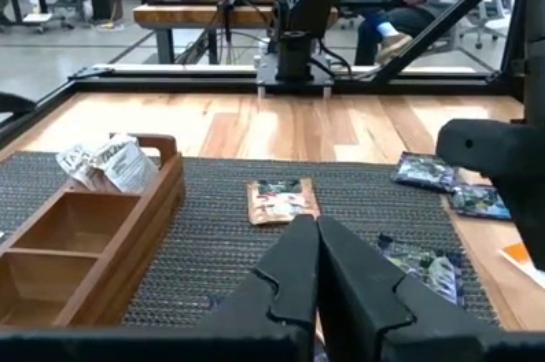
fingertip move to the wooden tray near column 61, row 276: 164 millimetres to the left; 123 millimetres down; 165 millimetres forward
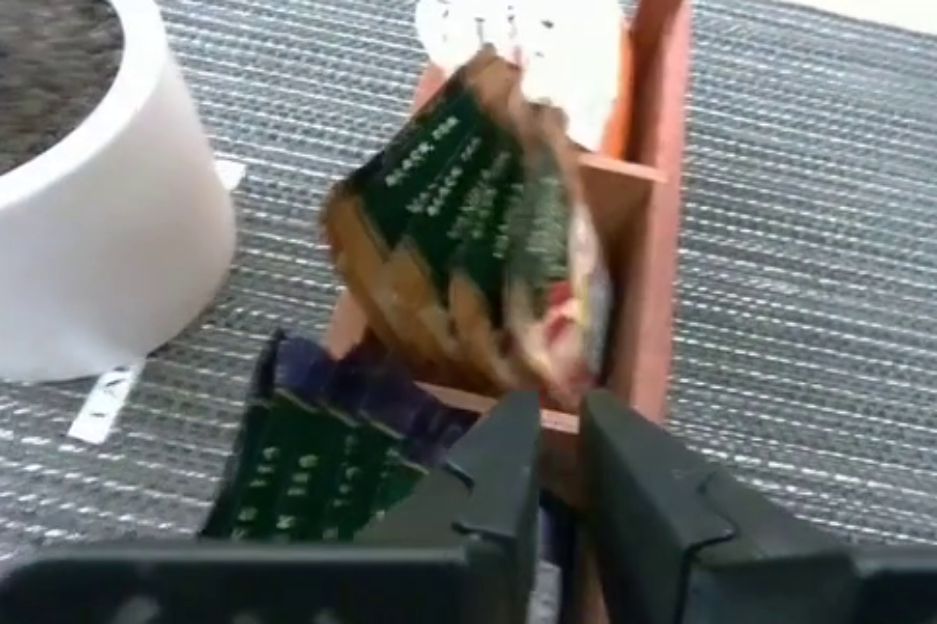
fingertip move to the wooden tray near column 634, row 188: 23 millimetres to the right; 28 millimetres up; 79 millimetres forward
